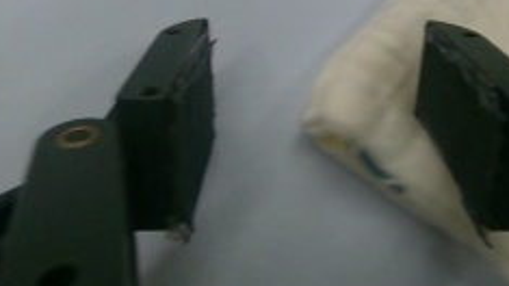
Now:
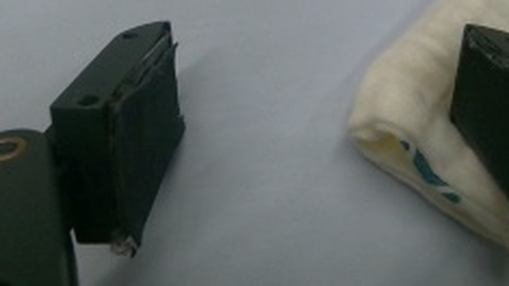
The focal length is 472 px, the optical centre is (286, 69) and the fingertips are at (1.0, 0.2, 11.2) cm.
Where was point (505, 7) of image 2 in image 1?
[457, 2]
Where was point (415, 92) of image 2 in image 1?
[368, 86]
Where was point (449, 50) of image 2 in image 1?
[404, 45]
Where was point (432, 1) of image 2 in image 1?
out of view
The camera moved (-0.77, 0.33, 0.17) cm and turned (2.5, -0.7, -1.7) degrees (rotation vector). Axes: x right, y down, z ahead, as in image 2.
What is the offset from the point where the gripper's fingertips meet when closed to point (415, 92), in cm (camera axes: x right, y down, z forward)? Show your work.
Same point in image 1: (368, 86)
Lens distortion: small
Without the rotation = (368, 86) rotated by (-2.5, 0.7, 1.7) degrees = (373, 109)
Parallax in x = 373 - 415 = -42 px
Pixels from centre = 373 - 286 = 87 px
Depth = (focal length * move right - pixels from centre * move ahead) / parallax = (472 * (-0.77) - 87 * 0.17) / (-42) = (-363.44 - 14.79) / (-42) = -378.23 / (-42) = 9.0 cm
Right of the camera = (x - centre x) * depth / focal length = (415 - 286) * 9.0 / 472 = 2.5 cm
Down from the camera = (y - centre y) * depth / focal length = (92 - 69) * 9.0 / 472 = 0.4 cm
From the fingertips = (right, down, depth) - fingertips = (2.5, 0.4, 9.0) - (1.0, 0.2, 11.2) = (1.5, 0.2, -2.2) cm
Between the fingers? yes
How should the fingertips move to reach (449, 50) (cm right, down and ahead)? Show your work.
Same point in image 1: (404, 45)
Lens distortion: small
Without the rotation = (404, 45) rotated by (-2.5, 0.7, 1.7) degrees = (410, 69)
Parallax in x = 410 - 449 = -39 px
Pixels from centre = 410 - 286 = 124 px
Depth = (focal length * move right - pixels from centre * move ahead) / parallax = (472 * (-0.77) - 124 * 0.17) / (-39) = (-363.44 - 21.08) / (-39) = -384.52 / (-39) = 9.9 cm
Right of the camera = (x - centre x) * depth / focal length = (449 - 286) * 9.9 / 472 = 3.4 cm
Down from the camera = (y - centre y) * depth / focal length = (50 - 69) * 9.9 / 472 = -0.4 cm
From the fingertips = (right, down, depth) - fingertips = (3.4, -0.4, 9.9) - (1.0, 0.2, 11.2) = (2.4, -0.6, -1.3) cm
Between the fingers? maybe
